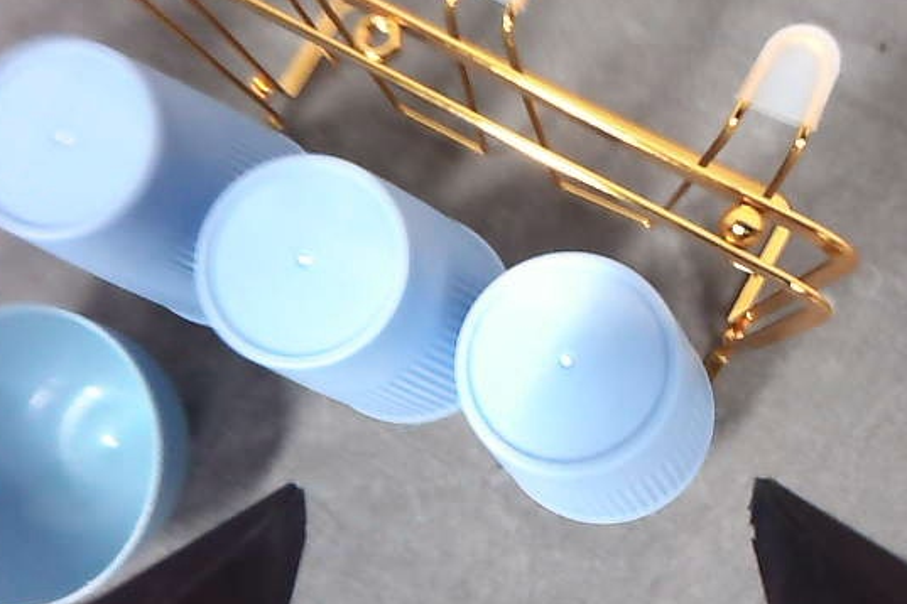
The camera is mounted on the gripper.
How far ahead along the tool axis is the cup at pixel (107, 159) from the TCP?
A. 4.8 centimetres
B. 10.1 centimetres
B
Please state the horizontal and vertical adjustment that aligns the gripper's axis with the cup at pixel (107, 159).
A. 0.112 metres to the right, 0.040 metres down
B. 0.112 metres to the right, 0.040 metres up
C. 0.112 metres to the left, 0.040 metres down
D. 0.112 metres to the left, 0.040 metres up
D
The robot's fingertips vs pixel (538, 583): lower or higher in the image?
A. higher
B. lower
A
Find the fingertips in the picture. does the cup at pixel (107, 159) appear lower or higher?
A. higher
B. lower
A
